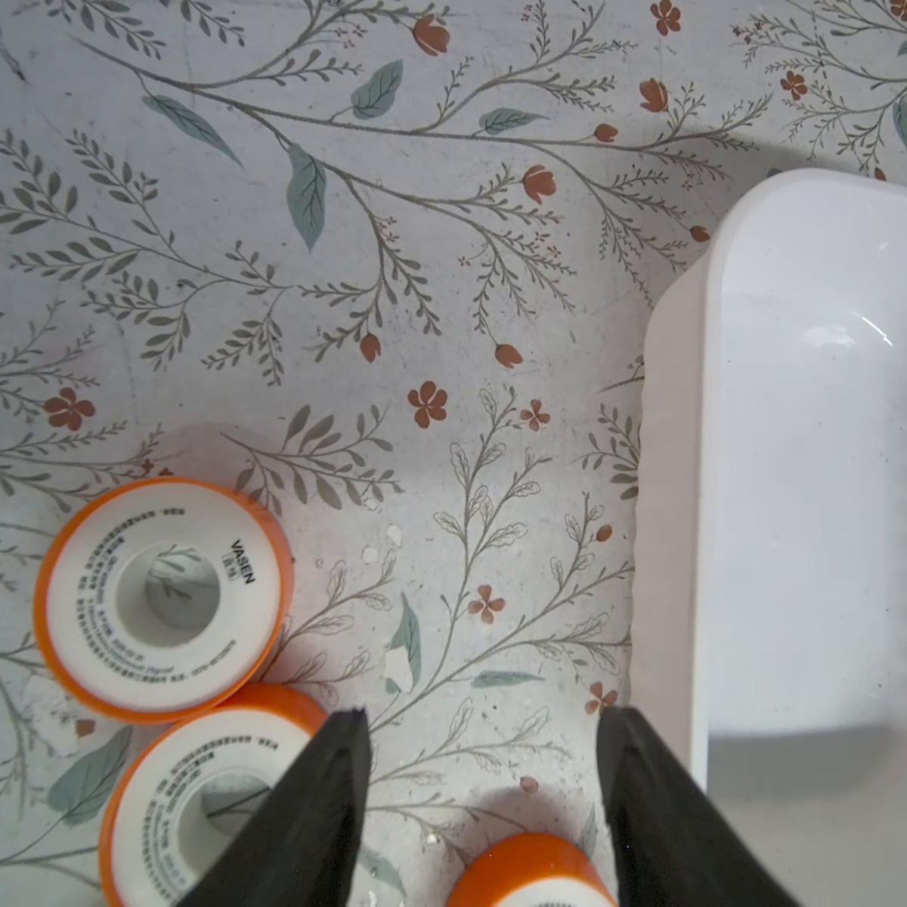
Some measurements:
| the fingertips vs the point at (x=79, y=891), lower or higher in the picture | Higher |
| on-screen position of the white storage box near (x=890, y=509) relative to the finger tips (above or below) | Above |
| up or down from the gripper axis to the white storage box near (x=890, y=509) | Down |
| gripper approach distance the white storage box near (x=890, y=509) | 135 mm |
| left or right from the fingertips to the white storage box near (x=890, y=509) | Right |
